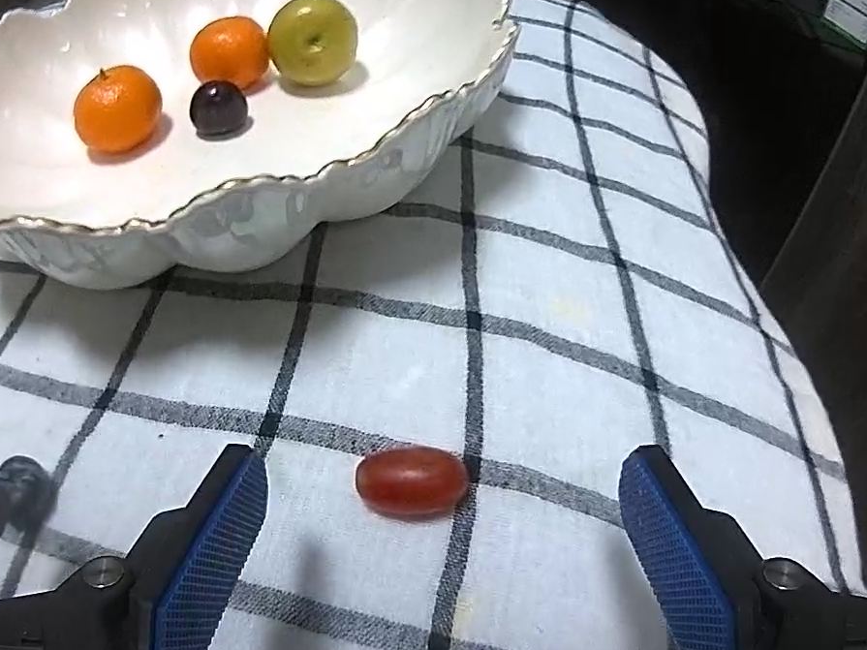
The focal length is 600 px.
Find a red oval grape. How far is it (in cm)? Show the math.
Pixel: (413, 482)
Endpoints: (355, 483), (469, 483)
Size in the image = 469 - 355 = 114 px
Physical size: about 3.0 cm
Distance = focal length * physical size / size in the image = 600 * 3.0 / 114 = 15.8 cm
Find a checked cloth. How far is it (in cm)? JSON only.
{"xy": [531, 299], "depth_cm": 20.7}
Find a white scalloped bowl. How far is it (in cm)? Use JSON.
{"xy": [239, 231], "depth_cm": 15.7}
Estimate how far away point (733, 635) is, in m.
0.064
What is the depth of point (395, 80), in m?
0.291
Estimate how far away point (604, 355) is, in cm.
19.0
